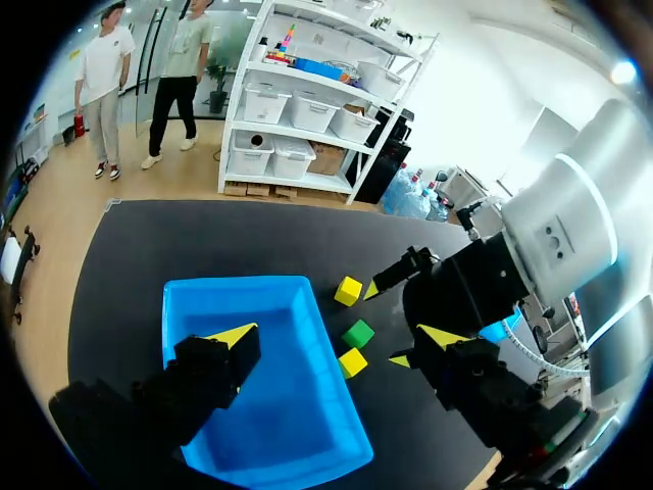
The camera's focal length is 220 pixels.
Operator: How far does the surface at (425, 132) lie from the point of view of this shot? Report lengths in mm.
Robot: approx. 2050 millimetres
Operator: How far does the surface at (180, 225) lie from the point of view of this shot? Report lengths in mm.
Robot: approx. 300 millimetres
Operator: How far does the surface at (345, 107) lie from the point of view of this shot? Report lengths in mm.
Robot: approx. 1348 millimetres
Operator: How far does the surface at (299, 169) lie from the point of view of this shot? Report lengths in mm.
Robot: approx. 1474 millimetres
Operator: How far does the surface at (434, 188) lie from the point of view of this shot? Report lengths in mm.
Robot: approx. 2038 millimetres
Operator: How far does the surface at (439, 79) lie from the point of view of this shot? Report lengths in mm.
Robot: approx. 1549 millimetres
